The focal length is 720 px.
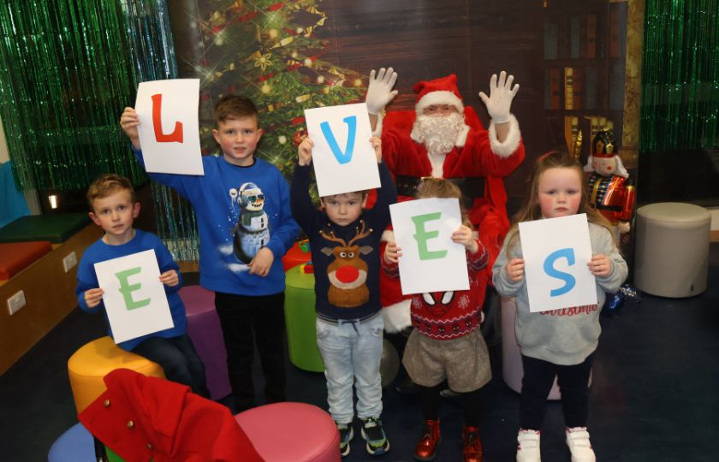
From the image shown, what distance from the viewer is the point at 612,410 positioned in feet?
10.2

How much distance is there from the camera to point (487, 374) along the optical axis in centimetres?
268

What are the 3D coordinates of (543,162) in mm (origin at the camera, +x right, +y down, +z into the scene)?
(635, -236, 2494)

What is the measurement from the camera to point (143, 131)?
8.62 ft

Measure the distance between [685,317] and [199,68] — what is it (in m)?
3.26

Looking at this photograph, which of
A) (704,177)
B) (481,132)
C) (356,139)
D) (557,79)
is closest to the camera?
(356,139)

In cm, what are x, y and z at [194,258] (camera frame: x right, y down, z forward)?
(-118, 20, 517)

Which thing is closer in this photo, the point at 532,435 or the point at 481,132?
the point at 532,435

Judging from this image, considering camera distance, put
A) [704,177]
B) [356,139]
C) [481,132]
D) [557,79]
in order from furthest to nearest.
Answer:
[704,177]
[557,79]
[481,132]
[356,139]

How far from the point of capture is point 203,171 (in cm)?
267

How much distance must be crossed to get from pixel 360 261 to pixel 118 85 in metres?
2.87

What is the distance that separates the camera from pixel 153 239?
9.32ft

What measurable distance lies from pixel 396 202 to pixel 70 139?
9.95ft

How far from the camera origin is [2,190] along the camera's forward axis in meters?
4.81

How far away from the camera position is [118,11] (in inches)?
183

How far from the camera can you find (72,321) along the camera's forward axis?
445 centimetres

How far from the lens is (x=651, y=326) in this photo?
12.7 ft

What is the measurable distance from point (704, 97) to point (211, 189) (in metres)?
3.34

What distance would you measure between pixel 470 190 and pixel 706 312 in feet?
5.54

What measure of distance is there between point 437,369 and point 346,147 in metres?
0.90

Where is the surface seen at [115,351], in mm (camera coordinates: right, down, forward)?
(-982, 483, 2896)

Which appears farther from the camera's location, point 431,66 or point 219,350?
point 431,66

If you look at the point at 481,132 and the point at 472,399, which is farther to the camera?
the point at 481,132
